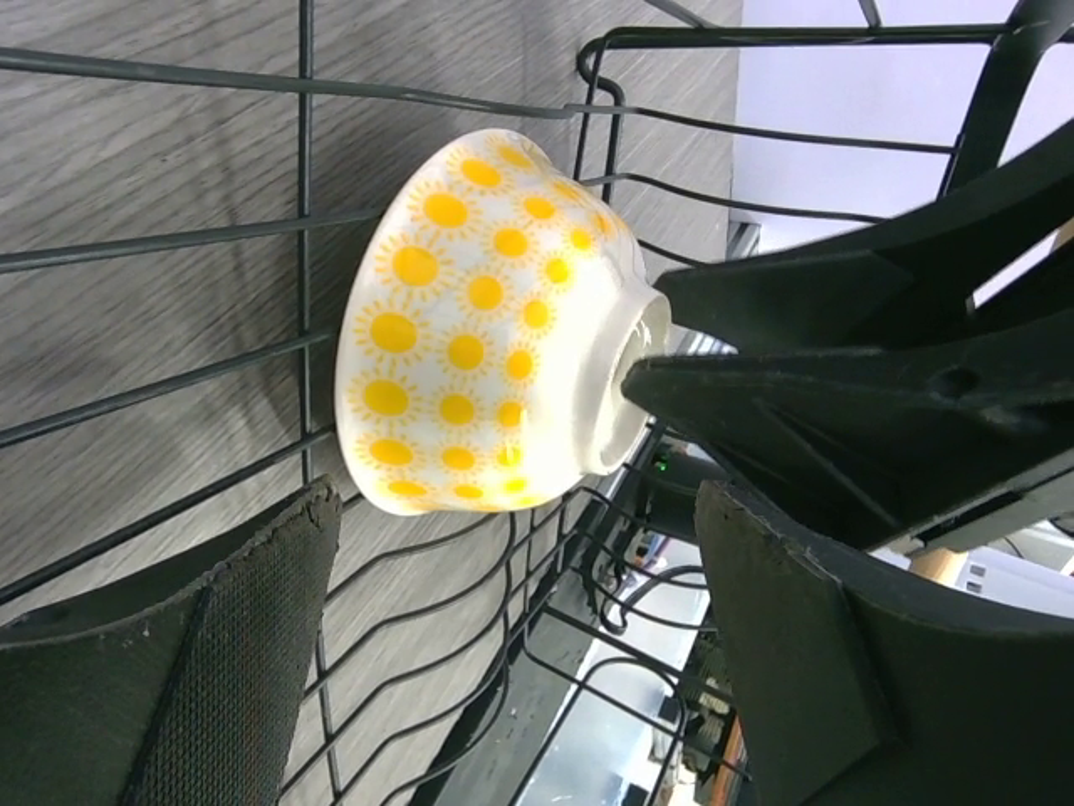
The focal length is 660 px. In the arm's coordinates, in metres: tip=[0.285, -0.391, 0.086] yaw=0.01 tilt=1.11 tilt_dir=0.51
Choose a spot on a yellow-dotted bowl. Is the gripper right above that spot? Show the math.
Yellow-dotted bowl: pixel (500, 309)
Where the gripper would land: (422, 456)
Gap right in the picture ≈ 0.012 m
Gap up in the picture ≈ 0.036 m
Picture right, in the arm's axes = (cos(yaw), sin(yaw)) = (cos(0.01), sin(0.01)) = (1.000, 0.010)
Picture up, in the arm's axes = (-sin(yaw), cos(yaw)) = (-0.010, 1.000)
Move = gap right * picture right + gap up * picture up = 0.012 * (1.000, 0.010) + 0.036 * (-0.010, 1.000) = (0.012, 0.036) m
New position = tip + move = (0.285, -0.391) + (0.012, 0.036) = (0.297, -0.355) m
Distance to move = sqrt(0.012^2 + 0.036^2) = 0.038 m
Lined up (within 0.02 m)? 0.038 >= 0.02, so no
